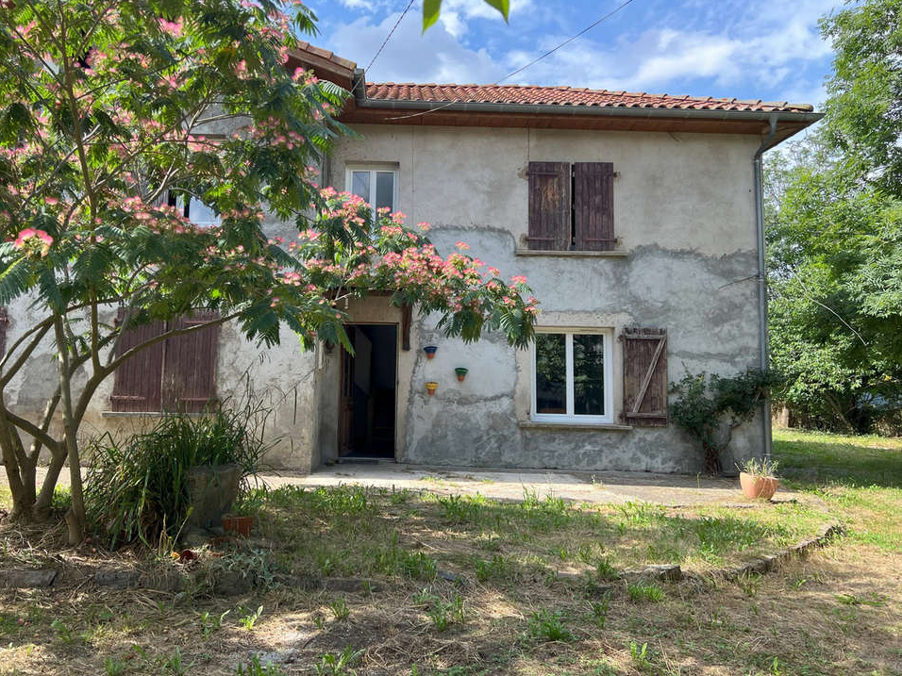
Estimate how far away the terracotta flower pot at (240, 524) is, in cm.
487.5
